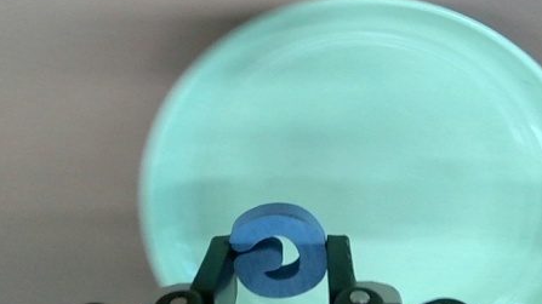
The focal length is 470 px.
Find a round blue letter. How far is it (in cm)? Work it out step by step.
Position in the image: (278, 250)
Opposite edges: (278, 204), (278, 298)
Size in pixels = 298 - 204 = 94 px
True size ≈ 3.1 cm
Distance = focal length × true size / size in pixels = 470 × 3.1 / 94 = 15.5 cm
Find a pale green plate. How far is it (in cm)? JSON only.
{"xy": [405, 113], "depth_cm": 21.3}
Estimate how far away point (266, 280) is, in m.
0.15
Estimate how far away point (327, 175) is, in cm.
22.4
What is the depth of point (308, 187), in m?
0.23
